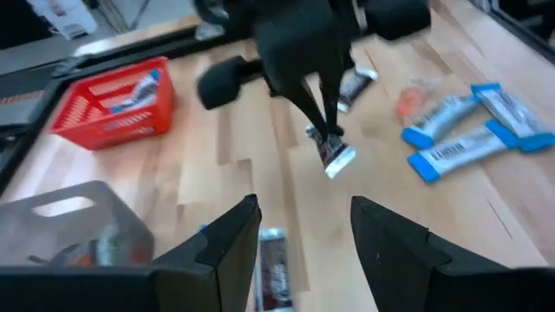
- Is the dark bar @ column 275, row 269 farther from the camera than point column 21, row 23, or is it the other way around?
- point column 21, row 23
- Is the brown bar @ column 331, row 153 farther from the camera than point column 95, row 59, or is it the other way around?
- point column 95, row 59
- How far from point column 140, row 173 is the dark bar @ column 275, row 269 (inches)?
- 9 in
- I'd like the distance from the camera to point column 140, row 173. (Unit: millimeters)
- 355 mm
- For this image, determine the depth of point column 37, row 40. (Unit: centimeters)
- 319 cm
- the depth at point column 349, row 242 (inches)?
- 10 in
